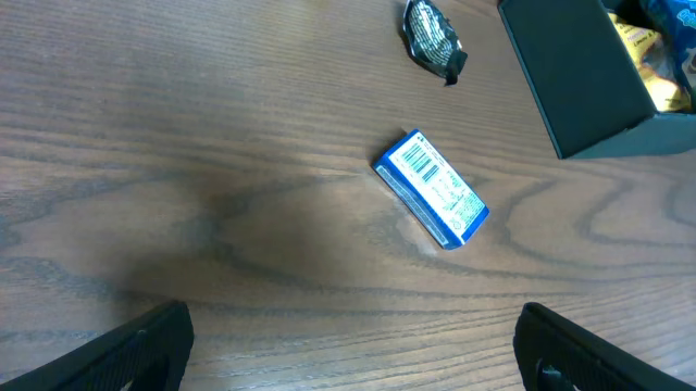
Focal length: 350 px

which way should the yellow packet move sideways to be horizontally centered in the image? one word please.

left

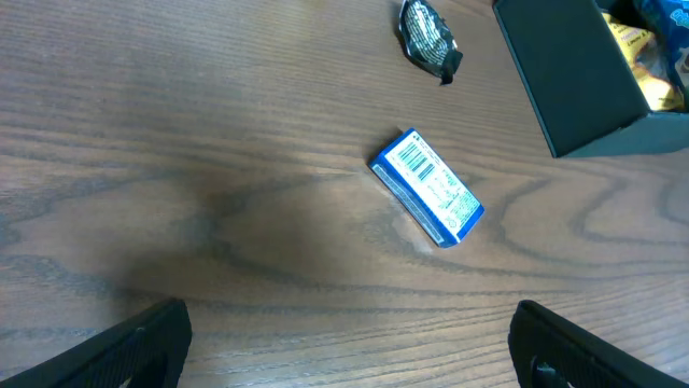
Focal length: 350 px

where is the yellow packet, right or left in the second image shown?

right

